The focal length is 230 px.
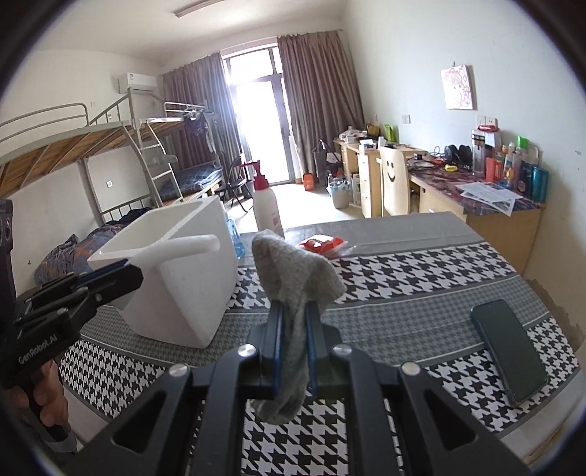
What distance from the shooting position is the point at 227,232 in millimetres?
362

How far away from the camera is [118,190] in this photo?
2.229 m

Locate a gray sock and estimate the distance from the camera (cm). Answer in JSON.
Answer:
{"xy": [293, 278], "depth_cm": 12.5}

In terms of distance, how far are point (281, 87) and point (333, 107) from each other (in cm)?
94.1

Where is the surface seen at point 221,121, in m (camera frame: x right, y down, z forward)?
(-1.219, -2.161, 3.193)

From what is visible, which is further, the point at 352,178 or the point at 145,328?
the point at 352,178

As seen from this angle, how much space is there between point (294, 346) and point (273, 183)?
406.0 cm

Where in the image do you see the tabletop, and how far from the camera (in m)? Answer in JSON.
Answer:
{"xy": [403, 286], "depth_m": 0.321}

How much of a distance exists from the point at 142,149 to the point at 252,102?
247.9cm

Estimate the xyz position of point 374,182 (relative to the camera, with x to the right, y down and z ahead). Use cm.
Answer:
(66.4, -54.6, 170.3)

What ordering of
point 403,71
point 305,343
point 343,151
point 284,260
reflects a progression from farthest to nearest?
point 343,151, point 403,71, point 284,260, point 305,343

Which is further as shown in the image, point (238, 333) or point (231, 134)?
point (231, 134)

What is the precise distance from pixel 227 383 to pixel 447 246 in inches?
18.61

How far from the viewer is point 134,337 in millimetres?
301

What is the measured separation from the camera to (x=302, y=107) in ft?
10.224

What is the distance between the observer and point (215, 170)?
130.46 inches

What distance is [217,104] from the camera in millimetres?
3057

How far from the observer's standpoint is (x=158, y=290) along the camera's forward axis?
220 mm

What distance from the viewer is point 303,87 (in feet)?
9.635
